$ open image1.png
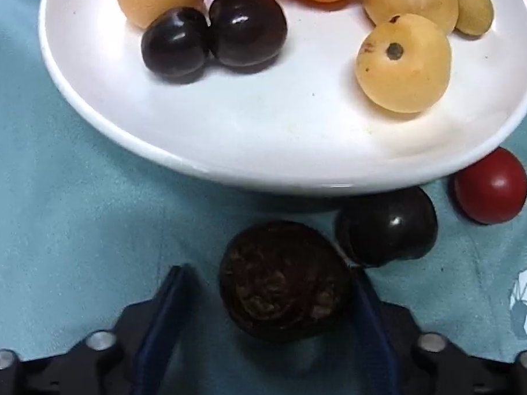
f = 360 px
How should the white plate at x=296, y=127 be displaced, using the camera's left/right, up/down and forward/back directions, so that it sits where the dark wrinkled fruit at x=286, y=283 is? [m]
left: 0.005 m, down: 0.051 m, back: 0.031 m
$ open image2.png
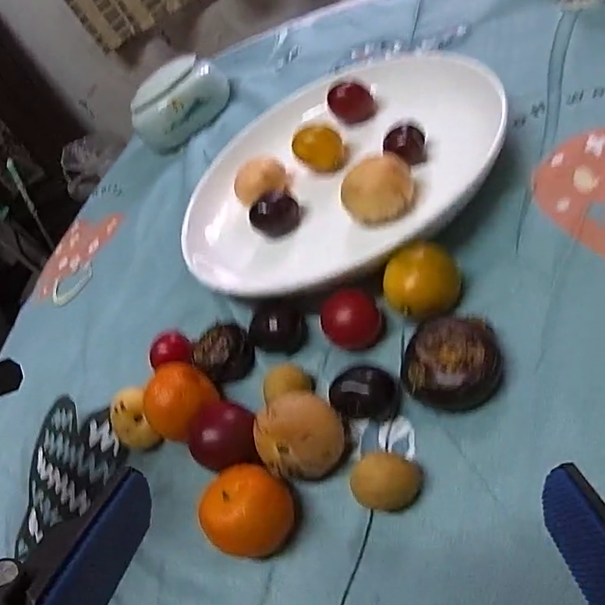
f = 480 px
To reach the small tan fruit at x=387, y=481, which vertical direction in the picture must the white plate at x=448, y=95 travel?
down
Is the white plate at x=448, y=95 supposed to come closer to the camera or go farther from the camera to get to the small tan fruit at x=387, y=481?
closer
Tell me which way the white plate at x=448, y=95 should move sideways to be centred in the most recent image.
left
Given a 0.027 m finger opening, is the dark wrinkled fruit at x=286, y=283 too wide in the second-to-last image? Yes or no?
yes
